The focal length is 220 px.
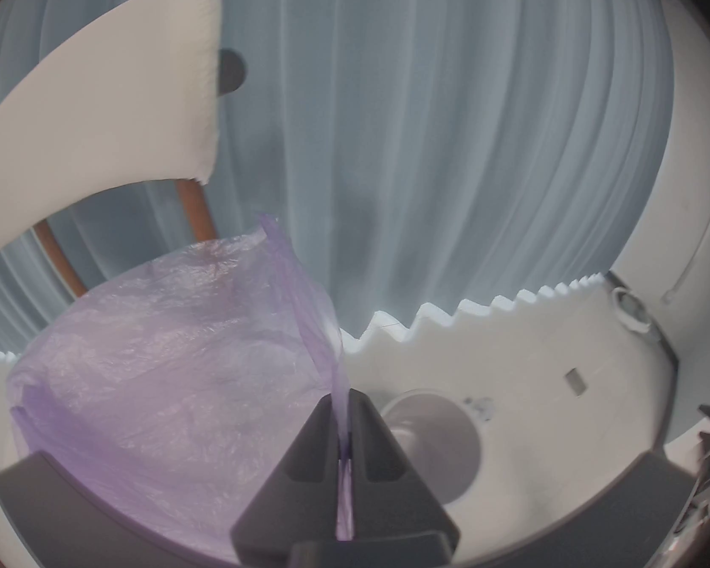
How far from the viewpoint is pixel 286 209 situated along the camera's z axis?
1.197 ft

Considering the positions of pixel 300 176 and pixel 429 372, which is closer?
pixel 300 176

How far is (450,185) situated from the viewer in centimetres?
44.9

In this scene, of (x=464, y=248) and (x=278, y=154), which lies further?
(x=464, y=248)

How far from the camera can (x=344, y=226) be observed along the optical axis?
0.50 m

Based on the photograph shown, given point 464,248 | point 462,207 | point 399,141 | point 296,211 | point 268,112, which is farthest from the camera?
point 464,248

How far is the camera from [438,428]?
457mm

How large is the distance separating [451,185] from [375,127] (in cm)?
22.1

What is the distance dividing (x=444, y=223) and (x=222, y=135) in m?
0.52

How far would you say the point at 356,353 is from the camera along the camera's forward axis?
29.28 inches

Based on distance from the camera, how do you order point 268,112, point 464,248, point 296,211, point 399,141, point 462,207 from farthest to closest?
point 464,248
point 462,207
point 296,211
point 399,141
point 268,112

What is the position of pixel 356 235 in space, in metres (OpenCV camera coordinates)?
(0.004, -0.109, 0.493)

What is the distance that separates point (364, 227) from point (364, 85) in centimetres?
27.1

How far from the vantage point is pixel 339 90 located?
30.9 cm

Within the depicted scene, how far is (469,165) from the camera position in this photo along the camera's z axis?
1.298ft

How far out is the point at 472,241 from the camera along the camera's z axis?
0.66m

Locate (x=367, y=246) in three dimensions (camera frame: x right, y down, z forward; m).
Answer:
(0.029, -0.083, 0.484)

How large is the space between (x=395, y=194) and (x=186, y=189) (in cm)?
37.6

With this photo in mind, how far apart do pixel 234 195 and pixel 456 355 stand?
854 millimetres

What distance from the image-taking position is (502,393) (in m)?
0.65

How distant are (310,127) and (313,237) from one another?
0.23m

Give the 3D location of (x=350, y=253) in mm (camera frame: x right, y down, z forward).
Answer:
(-11, -75, 538)

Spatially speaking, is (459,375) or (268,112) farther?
(459,375)
